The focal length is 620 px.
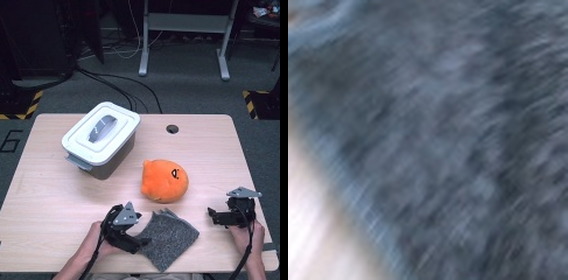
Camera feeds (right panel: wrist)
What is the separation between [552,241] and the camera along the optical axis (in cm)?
14.2

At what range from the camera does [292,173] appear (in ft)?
0.526

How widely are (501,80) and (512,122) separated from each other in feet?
0.046

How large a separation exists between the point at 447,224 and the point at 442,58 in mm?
50

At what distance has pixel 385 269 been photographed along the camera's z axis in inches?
5.78

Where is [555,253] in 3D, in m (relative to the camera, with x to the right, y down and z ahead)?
(0.029, 0.026, 0.141)

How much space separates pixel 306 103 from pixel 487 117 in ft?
0.164

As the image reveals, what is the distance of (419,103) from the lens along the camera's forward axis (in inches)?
6.57

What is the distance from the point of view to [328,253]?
14.9 centimetres

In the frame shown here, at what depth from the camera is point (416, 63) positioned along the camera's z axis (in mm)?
173

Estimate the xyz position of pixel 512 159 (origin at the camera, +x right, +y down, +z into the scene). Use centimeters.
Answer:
(2.2, 0.5, 15.7)

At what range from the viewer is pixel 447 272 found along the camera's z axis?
0.474 feet

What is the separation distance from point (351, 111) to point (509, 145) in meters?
0.044

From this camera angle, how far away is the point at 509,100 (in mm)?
166

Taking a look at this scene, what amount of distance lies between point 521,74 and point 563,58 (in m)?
0.012

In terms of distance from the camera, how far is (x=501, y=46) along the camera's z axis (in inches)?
6.86

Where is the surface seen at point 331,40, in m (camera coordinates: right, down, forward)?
(-0.028, -0.028, 0.177)
